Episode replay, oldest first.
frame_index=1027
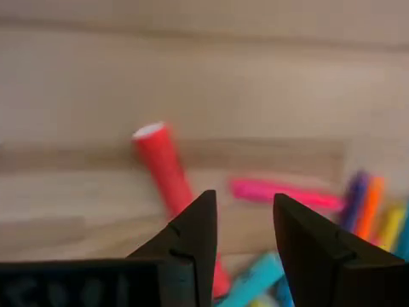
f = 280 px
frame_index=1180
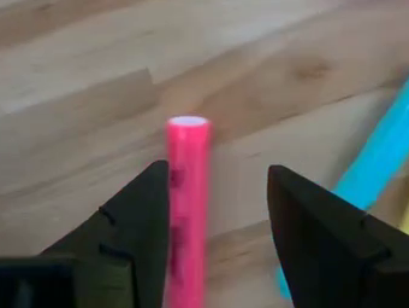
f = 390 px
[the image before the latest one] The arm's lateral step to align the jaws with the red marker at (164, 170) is 4.2 centimetres to the left.
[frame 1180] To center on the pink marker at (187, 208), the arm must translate left.
